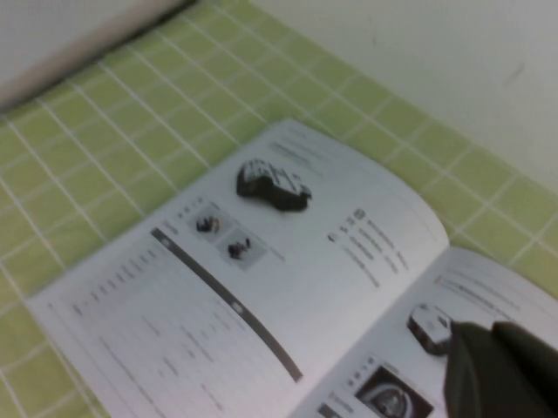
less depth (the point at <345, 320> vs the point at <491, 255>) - The point at <345, 320>.
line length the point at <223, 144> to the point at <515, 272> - 296 mm.
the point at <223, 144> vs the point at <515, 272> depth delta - 99 mm.
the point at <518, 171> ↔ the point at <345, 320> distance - 247 mm.
